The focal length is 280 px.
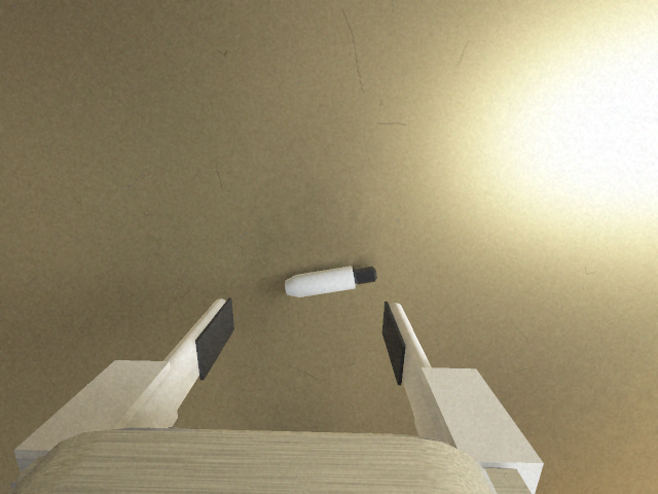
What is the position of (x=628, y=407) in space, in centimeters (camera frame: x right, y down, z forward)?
(22.9, 12.2, 21.6)

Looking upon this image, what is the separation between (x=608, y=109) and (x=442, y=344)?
0.167 metres

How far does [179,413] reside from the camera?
0.212 meters

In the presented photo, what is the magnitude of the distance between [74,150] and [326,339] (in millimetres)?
187

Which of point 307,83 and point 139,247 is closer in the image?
point 307,83

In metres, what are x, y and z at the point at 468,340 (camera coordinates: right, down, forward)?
(0.097, 0.065, 0.197)

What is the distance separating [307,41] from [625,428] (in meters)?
0.356

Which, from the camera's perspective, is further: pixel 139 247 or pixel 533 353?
pixel 533 353

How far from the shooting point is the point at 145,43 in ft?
0.472

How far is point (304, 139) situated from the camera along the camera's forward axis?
0.518ft

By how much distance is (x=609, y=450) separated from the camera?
0.749 ft

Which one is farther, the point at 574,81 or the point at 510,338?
the point at 510,338

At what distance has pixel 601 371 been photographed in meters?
0.206

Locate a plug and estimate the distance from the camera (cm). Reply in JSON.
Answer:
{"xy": [329, 281], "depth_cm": 16.8}

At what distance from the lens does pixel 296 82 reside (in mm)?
150

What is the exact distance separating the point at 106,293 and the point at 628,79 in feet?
1.080

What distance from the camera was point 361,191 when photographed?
167 mm

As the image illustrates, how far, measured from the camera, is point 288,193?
16.7 centimetres
